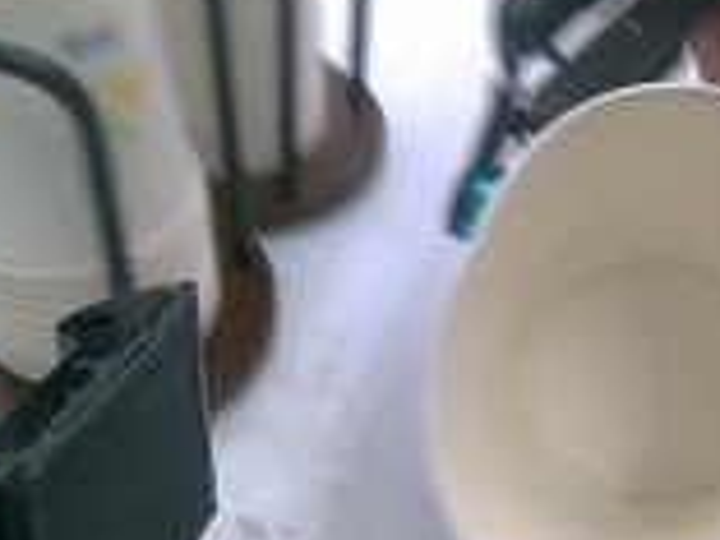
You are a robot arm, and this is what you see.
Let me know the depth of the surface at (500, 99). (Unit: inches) 8.3 inches
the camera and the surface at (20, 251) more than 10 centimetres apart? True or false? True
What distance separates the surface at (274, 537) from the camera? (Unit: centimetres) 27.5 centimetres
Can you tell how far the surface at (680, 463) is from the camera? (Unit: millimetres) 169 millimetres
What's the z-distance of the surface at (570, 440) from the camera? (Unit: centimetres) 17.5 centimetres
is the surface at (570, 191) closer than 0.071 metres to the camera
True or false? False
